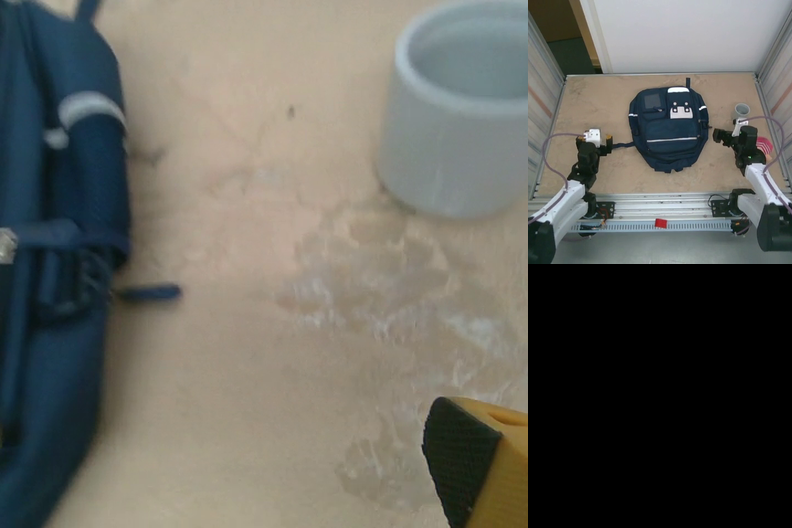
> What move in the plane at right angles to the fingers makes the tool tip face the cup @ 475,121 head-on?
10.0 cm to the right, 4.6 cm up
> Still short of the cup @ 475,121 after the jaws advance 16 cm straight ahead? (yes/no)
no
